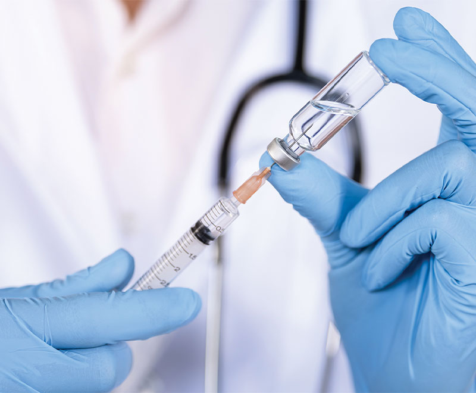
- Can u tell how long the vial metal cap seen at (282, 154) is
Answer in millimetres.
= 13
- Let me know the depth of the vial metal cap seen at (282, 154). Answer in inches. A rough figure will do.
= 10
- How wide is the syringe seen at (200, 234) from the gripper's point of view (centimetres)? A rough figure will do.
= 1
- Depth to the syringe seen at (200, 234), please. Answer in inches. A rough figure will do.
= 11
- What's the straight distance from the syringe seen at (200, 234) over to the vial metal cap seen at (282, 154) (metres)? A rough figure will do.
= 0.05
